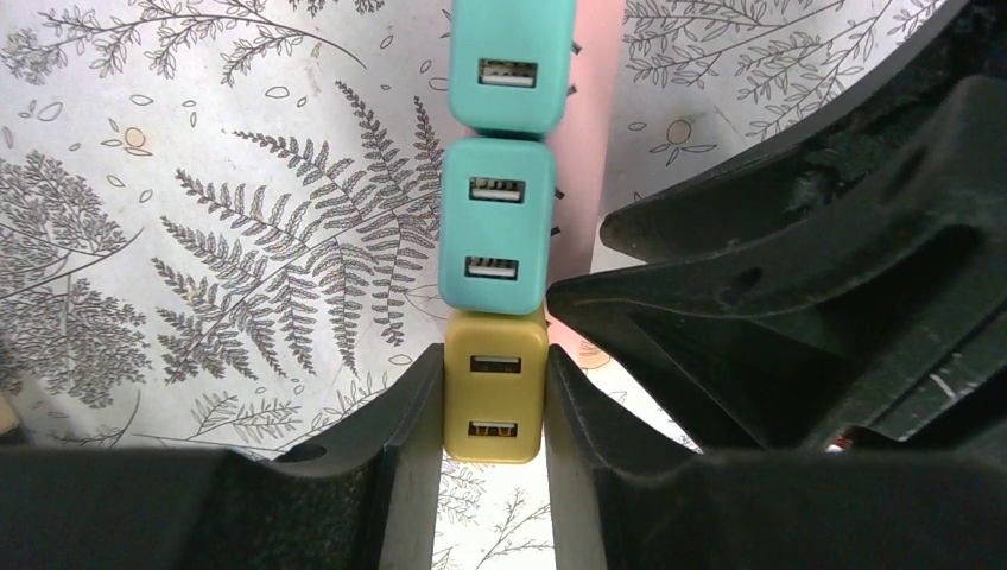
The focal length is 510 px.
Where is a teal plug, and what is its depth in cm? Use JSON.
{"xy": [498, 181], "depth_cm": 11.4}
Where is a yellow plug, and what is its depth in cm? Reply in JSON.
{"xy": [494, 343], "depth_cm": 12.4}
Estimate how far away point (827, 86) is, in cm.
17.0
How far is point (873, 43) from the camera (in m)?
0.166
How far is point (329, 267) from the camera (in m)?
0.197
